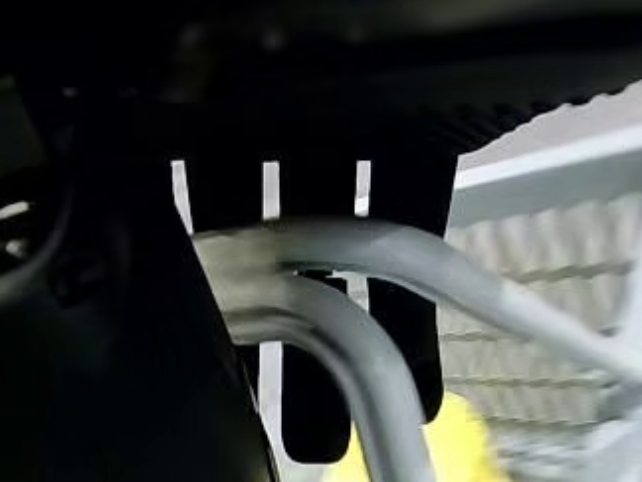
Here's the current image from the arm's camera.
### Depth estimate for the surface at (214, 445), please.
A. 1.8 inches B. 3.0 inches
B. 3.0 inches

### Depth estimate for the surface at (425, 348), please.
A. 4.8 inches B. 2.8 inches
A. 4.8 inches

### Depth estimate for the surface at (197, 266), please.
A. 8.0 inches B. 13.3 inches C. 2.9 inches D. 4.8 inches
C. 2.9 inches

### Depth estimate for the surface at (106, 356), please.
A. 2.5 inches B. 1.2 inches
A. 2.5 inches

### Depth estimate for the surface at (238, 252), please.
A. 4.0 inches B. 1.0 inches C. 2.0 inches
A. 4.0 inches

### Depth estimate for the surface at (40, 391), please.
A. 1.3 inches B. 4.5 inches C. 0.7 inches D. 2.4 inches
D. 2.4 inches

